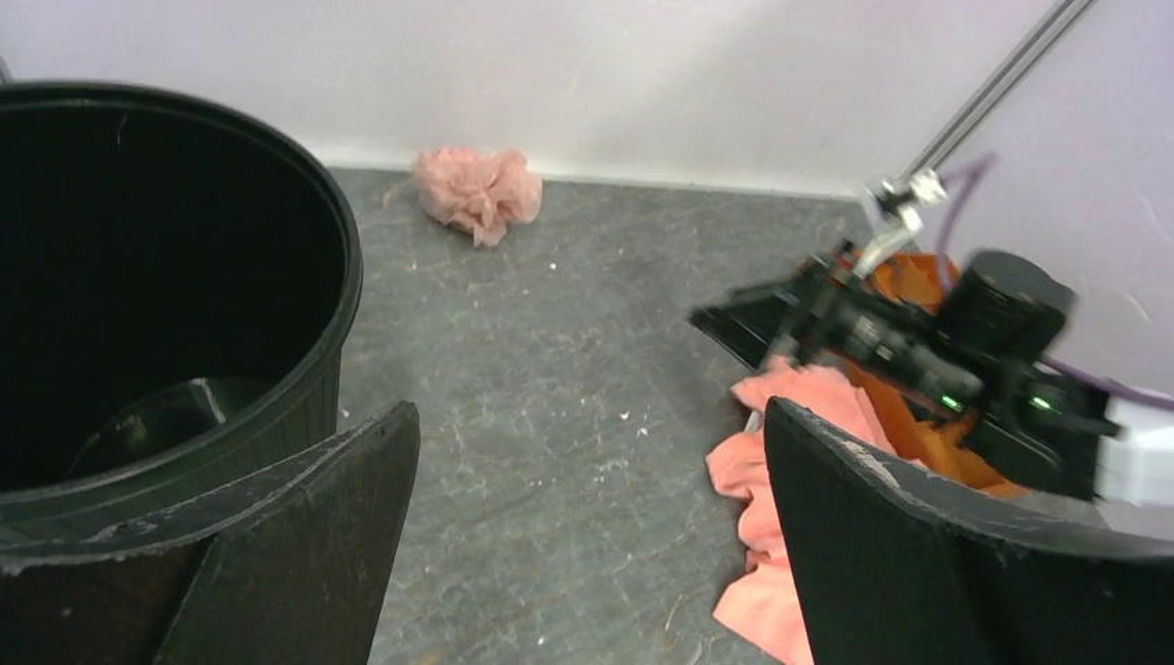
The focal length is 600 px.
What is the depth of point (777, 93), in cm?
80.6
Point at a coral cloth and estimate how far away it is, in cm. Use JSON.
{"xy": [478, 187], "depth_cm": 64.5}
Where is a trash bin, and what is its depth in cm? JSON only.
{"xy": [182, 262], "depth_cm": 39.5}
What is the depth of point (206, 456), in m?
0.236
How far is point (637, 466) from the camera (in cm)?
58.8
